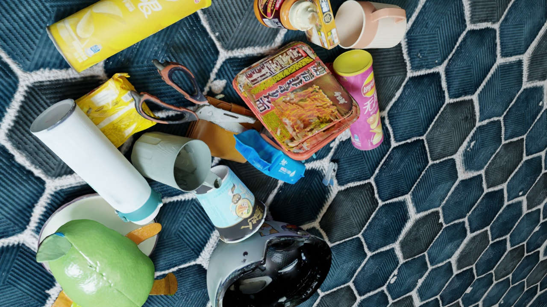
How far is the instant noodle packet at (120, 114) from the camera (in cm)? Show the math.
Opposite edges: (114, 74), (149, 127)
Actual span parallel to the image plane ≈ 9.8 cm
Span in pixels = √((149 − 114)² + (127 − 74)²) = 64 px
Focal length ≈ 390 px
Distance from the camera = focal length × actual span ÷ span in pixels = 390 × 9.8 ÷ 64 = 59.7 cm
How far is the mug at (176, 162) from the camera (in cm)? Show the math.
Opposite edges: (131, 160), (219, 177)
Actual span parallel to the image plane ≈ 15.0 cm
Span in pixels = √((219 − 131)² + (177 − 160)²) = 90 px
Distance from the camera = focal length × actual span ÷ span in pixels = 390 × 15.0 ÷ 90 = 65.0 cm
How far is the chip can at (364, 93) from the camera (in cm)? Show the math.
Opposite edges: (350, 49), (365, 150)
Actual span parallel to the image plane ≈ 20.3 cm
Span in pixels = √((365 − 350)² + (150 − 49)²) = 102 px
Distance from the camera = focal length × actual span ÷ span in pixels = 390 × 20.3 ÷ 102 = 77.6 cm
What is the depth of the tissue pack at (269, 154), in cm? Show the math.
Opposite edges: (233, 134), (298, 180)
Actual span parallel to the image plane ≈ 14.5 cm
Span in pixels = √((298 − 233)² + (180 − 134)²) = 80 px
Distance from the camera = focal length × actual span ÷ span in pixels = 390 × 14.5 ÷ 80 = 70.7 cm
